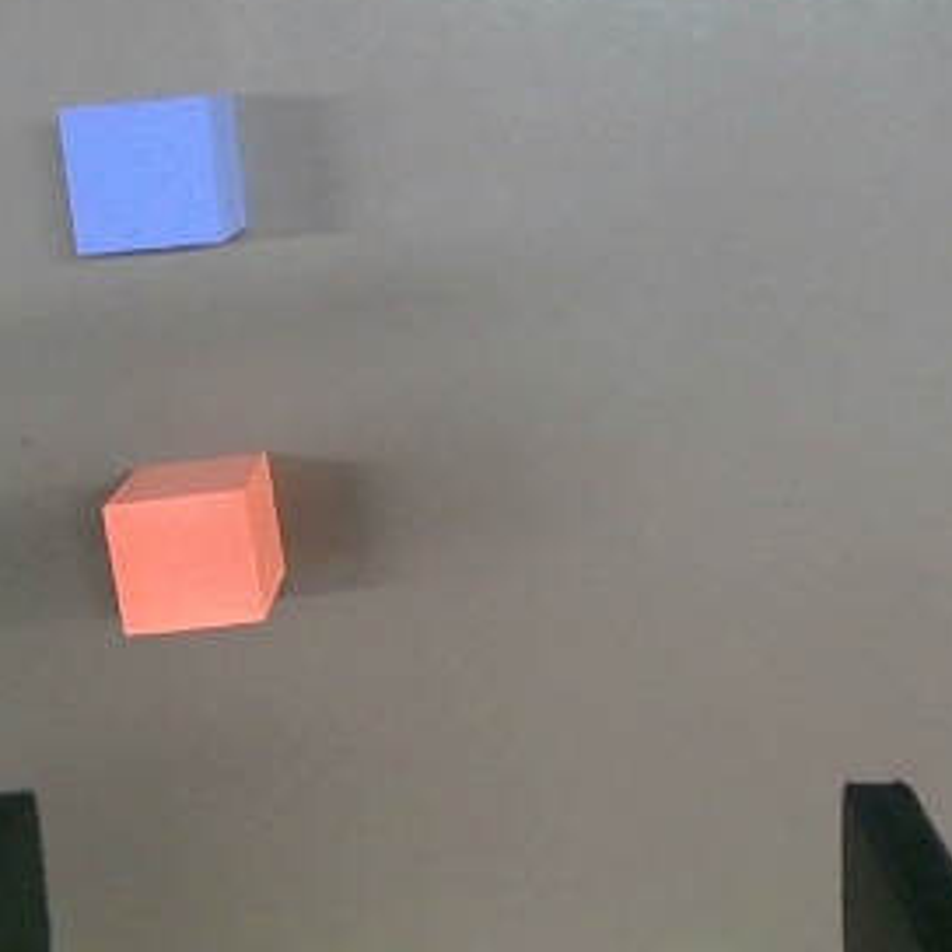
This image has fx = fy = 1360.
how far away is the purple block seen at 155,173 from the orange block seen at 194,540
Around 15.6 cm
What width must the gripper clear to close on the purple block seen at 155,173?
Around 7.1 cm
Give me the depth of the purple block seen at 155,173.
Around 55.0 cm
